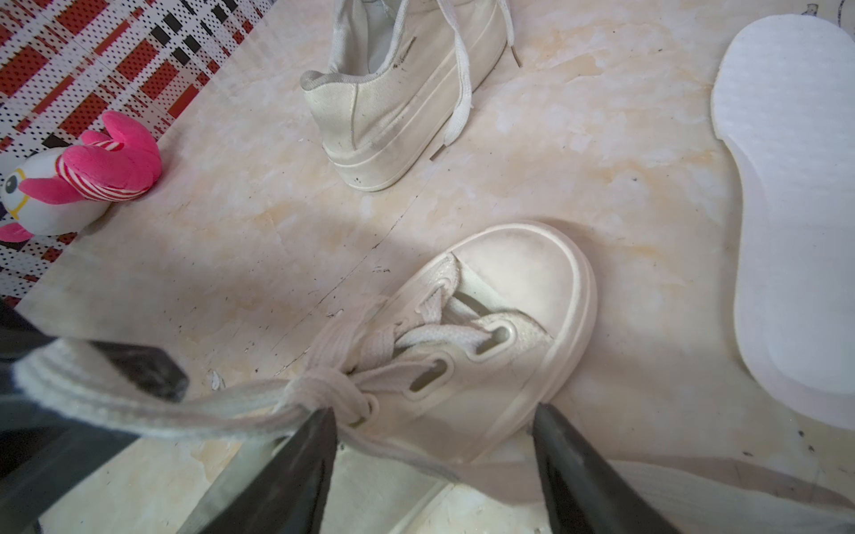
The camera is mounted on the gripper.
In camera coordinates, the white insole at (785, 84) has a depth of 18.9 centimeters.
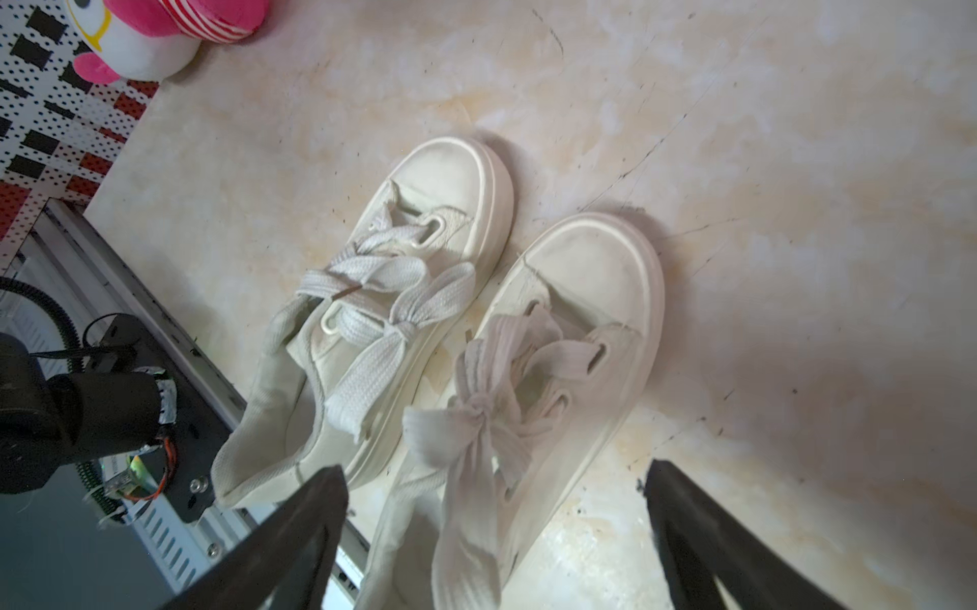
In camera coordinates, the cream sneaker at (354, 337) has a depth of 17.8 centimeters.
